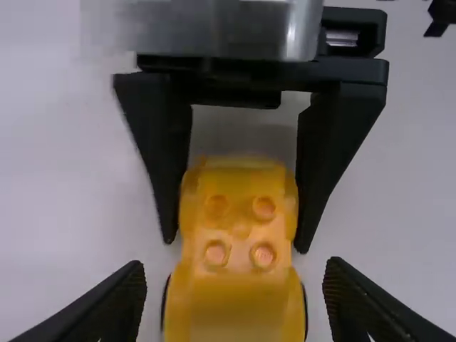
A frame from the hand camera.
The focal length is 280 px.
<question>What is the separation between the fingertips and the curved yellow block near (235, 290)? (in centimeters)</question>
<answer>0.6 cm.</answer>
